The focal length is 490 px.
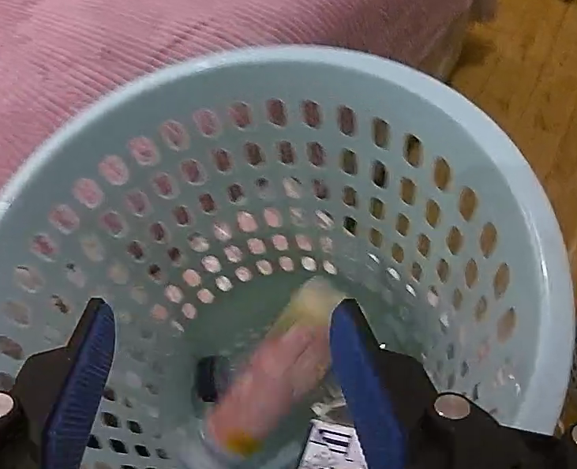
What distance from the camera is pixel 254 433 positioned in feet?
0.846

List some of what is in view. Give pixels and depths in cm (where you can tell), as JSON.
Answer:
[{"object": "black-and-white carton", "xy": [335, 460], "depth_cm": 24.7}, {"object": "pale blue perforated basket", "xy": [252, 235], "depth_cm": 35.2}, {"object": "pink wrapped packet", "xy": [267, 393]}]

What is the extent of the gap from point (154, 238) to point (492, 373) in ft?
0.739

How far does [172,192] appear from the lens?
0.300 meters

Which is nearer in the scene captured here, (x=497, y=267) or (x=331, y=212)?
(x=497, y=267)

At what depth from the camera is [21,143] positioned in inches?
20.32

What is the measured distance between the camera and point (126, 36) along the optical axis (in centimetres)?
59.3

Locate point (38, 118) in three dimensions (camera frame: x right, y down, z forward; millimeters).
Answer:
(-310, -143, 536)

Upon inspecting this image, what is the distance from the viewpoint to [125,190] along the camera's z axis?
277 millimetres

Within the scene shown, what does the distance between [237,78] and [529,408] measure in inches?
8.15

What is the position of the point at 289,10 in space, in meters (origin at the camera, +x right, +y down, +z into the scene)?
(0.006, -0.280, 0.566)

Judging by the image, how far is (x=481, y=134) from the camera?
7.42 inches

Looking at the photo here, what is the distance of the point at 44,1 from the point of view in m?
0.731

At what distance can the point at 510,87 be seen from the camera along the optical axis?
3.712 feet

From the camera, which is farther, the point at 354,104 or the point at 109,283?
the point at 109,283

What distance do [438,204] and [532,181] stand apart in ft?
0.251

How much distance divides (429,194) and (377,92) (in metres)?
0.058

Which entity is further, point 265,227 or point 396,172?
point 265,227
